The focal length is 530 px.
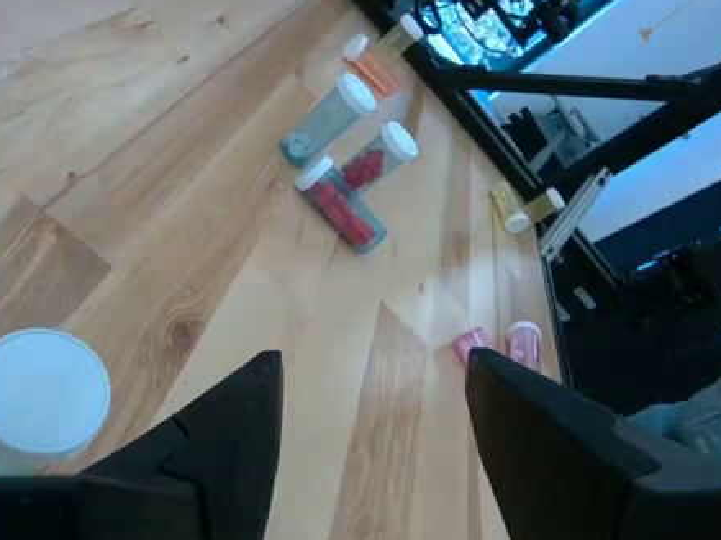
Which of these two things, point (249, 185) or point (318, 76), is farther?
point (318, 76)

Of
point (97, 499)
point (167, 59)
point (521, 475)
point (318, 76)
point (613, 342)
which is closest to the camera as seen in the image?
point (97, 499)

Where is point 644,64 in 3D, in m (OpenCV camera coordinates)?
(0.394, -0.286, 0.766)

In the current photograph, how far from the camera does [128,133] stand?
241mm

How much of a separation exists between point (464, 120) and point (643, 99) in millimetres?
209

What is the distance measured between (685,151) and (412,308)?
713mm

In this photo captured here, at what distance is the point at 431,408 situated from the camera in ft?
1.040

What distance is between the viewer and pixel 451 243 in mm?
475

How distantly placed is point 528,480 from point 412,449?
8.33 inches

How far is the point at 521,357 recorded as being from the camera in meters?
0.434

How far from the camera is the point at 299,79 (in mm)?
410

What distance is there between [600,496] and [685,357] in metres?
0.878

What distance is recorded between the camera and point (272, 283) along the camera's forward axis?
0.265 meters

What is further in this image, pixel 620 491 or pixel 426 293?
pixel 426 293

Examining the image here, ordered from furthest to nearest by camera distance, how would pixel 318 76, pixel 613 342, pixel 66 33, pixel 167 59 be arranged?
1. pixel 613 342
2. pixel 318 76
3. pixel 167 59
4. pixel 66 33

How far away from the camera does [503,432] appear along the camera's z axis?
0.089 meters

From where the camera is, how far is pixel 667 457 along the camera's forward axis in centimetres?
6.4

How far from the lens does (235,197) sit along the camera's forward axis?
27.8 cm

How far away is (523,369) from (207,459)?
0.059 metres

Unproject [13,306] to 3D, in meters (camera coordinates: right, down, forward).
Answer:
(-0.112, 0.012, 0.163)

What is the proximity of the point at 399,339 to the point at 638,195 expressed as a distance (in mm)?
734

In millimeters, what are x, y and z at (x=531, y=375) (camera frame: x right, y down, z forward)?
(29, 18, 92)
